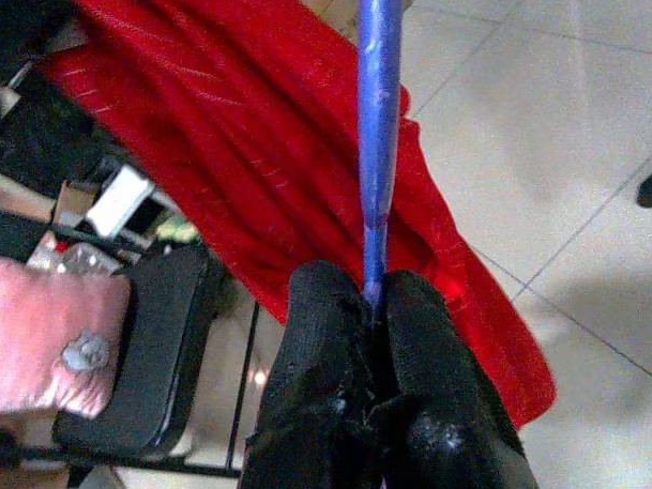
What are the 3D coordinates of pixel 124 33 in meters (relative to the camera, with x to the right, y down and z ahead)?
(-0.065, -0.068, 0.138)

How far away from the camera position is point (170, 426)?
0.700 m

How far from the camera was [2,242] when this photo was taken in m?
0.900

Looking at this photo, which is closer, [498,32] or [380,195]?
[380,195]

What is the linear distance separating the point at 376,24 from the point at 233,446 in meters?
1.085

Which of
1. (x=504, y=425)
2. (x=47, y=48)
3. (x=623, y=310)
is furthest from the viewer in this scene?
(x=623, y=310)

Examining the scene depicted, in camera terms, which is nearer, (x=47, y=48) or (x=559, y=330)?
(x=47, y=48)

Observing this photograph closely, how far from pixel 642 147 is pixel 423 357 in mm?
916

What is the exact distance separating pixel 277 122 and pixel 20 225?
39.41 inches

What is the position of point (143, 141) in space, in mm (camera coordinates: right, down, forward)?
(-67, -38, 159)

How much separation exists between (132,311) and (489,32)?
106.7 centimetres

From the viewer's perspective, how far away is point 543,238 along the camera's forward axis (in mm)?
805

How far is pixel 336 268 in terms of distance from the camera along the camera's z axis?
0.087 meters

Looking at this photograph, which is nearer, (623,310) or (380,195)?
(380,195)

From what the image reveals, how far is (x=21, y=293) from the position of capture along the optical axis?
0.742m

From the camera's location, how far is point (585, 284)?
0.736 meters

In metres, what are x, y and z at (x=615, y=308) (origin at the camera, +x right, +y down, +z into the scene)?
(0.467, 0.104, 0.698)

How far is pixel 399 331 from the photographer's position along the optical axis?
2.81 inches

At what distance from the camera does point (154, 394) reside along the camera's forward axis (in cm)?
73.4

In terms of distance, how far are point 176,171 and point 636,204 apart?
2.714 feet

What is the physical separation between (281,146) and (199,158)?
0.108 feet

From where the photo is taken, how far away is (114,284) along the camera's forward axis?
2.904 feet

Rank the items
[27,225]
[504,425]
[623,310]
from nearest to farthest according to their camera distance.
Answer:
[504,425] → [623,310] → [27,225]
